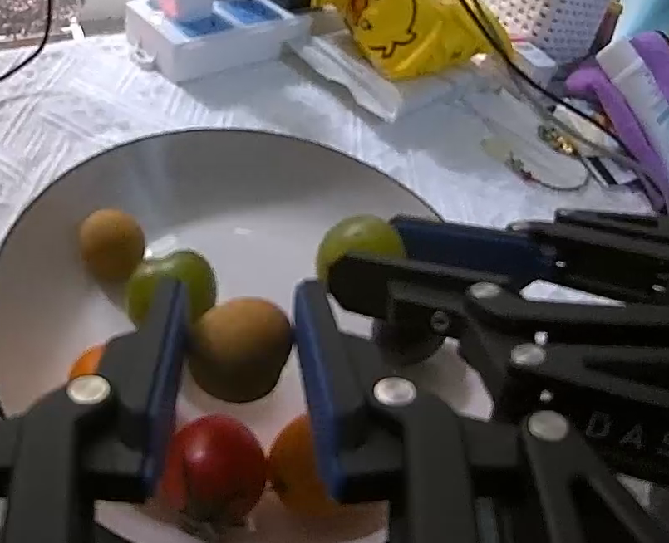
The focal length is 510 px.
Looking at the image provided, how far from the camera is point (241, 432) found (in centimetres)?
13.2

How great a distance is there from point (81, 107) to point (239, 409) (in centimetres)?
18.4

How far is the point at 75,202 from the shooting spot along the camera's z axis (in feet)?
0.565

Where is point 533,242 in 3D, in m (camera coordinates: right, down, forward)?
(0.064, -0.007, 0.155)

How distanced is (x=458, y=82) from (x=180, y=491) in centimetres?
29.8

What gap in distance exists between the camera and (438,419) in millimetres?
81

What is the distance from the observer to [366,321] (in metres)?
0.202

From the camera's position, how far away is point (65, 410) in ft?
0.236

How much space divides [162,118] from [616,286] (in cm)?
22.9

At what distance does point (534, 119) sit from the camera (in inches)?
14.01

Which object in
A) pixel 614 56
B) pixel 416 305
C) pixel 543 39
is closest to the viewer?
pixel 416 305

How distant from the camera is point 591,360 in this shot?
3.68 inches

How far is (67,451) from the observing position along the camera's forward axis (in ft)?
0.213

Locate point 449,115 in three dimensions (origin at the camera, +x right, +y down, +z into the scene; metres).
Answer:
(0.079, -0.100, 0.325)

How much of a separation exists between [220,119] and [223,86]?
1.28 inches

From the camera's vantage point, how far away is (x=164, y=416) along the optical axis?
85 millimetres

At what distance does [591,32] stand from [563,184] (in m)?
0.194

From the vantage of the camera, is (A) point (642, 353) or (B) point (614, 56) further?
(B) point (614, 56)

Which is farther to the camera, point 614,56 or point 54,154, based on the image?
point 614,56

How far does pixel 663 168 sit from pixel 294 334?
0.340 metres

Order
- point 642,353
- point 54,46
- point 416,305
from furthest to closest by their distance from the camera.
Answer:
point 54,46
point 416,305
point 642,353

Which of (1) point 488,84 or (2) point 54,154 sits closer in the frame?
(2) point 54,154

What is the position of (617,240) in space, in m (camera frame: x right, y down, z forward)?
(0.094, -0.005, 0.149)
